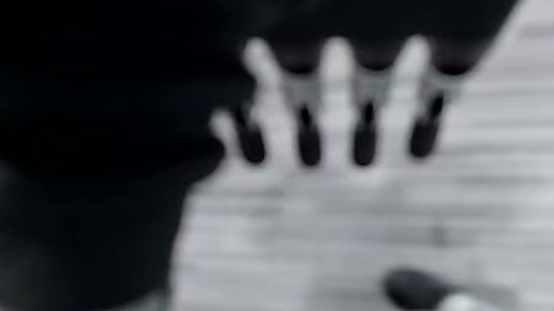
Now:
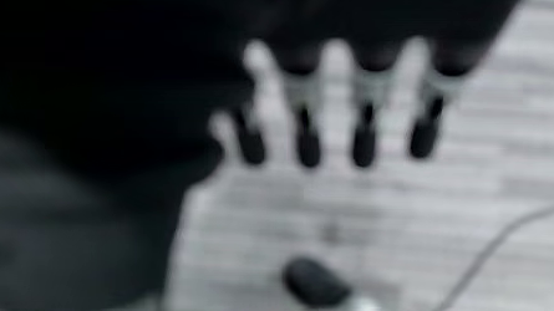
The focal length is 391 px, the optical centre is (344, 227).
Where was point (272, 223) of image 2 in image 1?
[382, 228]
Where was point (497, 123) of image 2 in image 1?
out of view
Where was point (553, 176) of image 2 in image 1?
out of view
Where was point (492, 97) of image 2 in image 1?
out of view
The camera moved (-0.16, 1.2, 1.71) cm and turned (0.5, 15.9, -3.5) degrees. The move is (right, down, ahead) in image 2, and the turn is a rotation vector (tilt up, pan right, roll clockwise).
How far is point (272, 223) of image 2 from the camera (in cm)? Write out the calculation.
In image 1: (382, 228)
Lens distortion: small
Without the rotation = (382, 228) rotated by (-0.5, -15.9, 3.5) degrees = (272, 230)
Parallax in y = 230 − 223 = 7 px, too small to triangulate
Depth by eye ≈ 61.4 cm
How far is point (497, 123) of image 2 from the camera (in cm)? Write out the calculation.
In image 1: out of view, so can't triangulate
Depth by eye ≈ 65.2 cm
